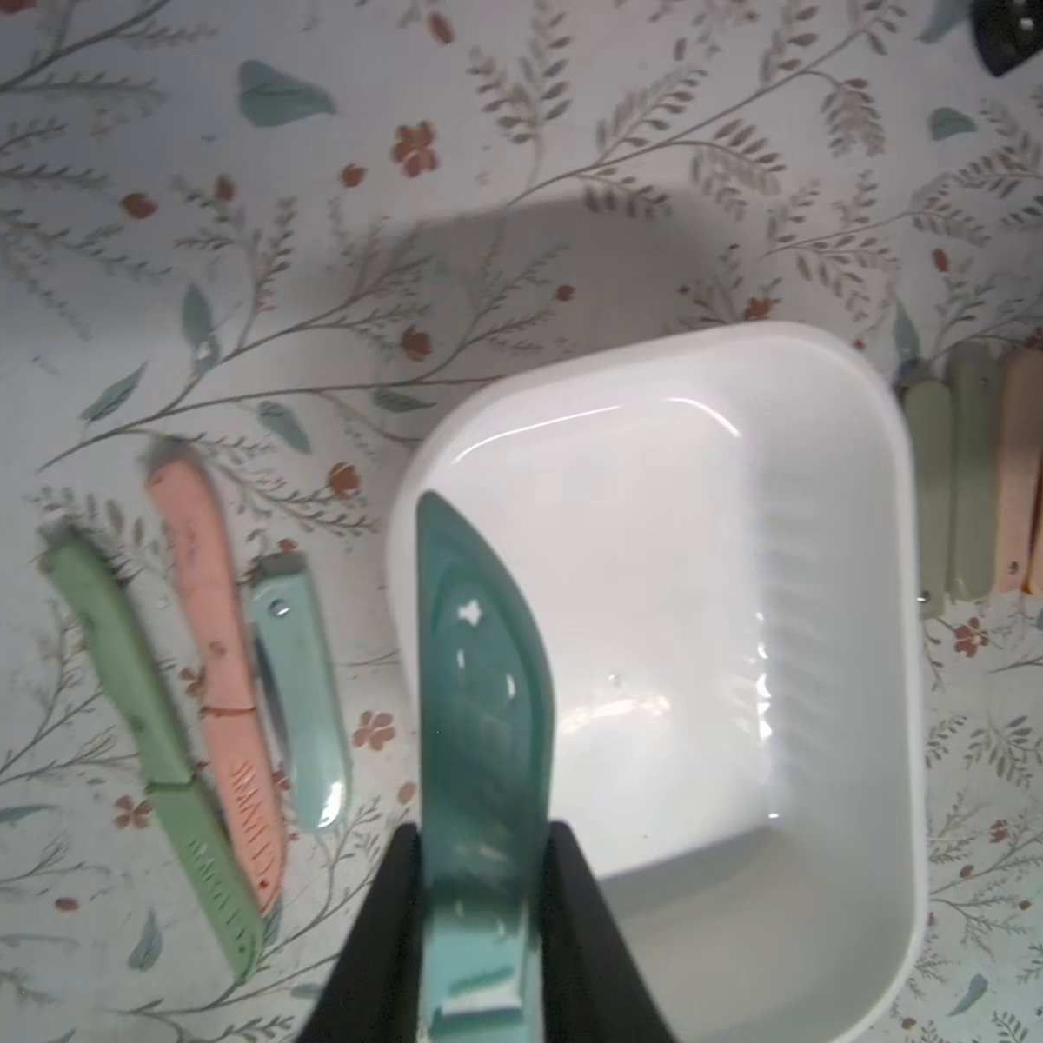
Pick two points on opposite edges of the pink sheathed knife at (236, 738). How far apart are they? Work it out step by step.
Physical span ≈ 16.4 cm
Edge pixels: (175, 458), (273, 903)
Span in pixels = sqrt((273 - 175)^2 + (903 - 458)^2) = 456 px
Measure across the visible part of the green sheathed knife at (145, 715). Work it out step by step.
Physical span ≈ 17.0 cm
Edge pixels: (62, 538), (259, 957)
Span in pixels = sqrt((259 - 62)^2 + (957 - 538)^2) = 463 px
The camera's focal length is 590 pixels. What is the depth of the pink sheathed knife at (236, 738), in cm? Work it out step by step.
Depth = focal length * physical span / span in pixels = 590 * 16.4 / 456 = 21.2 cm
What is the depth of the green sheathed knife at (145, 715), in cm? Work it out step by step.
Depth = focal length * physical span / span in pixels = 590 * 17.0 / 463 = 21.7 cm
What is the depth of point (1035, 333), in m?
0.254
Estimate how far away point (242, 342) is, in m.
0.200
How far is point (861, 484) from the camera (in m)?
0.209
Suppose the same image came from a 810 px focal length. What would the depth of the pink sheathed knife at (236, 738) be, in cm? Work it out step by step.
Depth = focal length * physical span / span in pixels = 810 * 16.4 / 456 = 29.1 cm
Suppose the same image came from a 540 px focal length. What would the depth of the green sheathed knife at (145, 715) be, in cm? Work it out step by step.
Depth = focal length * physical span / span in pixels = 540 * 17.0 / 463 = 19.8 cm
